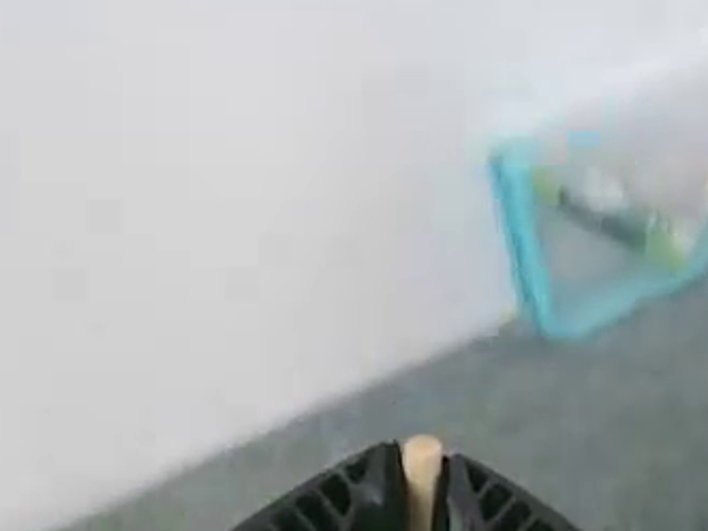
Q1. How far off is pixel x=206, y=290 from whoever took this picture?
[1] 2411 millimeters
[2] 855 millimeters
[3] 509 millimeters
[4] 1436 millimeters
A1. 3

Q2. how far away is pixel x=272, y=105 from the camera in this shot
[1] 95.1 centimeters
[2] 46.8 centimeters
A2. 2

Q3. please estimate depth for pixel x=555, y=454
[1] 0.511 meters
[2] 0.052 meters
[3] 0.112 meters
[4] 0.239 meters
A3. 1

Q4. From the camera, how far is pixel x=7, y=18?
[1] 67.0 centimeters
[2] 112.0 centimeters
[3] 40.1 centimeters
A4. 3

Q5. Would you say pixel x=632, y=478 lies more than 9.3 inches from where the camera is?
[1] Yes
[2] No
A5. 1

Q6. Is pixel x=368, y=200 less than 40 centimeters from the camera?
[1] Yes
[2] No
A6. 2

